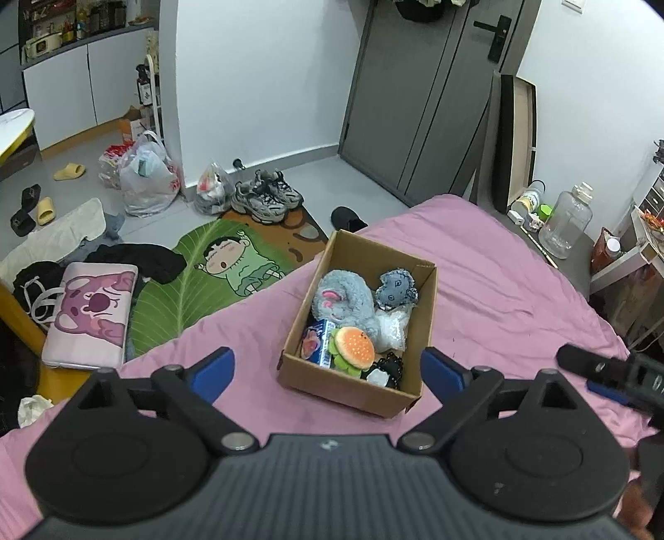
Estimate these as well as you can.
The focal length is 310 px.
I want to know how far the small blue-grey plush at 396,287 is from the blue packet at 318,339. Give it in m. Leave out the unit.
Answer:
0.141
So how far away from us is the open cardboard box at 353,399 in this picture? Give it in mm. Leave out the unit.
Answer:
323
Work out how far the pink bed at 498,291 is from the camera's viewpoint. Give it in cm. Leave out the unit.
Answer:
51.4
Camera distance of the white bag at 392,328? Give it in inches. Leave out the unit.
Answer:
15.0
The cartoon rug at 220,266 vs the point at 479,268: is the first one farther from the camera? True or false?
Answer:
True
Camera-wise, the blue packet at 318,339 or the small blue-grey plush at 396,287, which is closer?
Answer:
blue packet
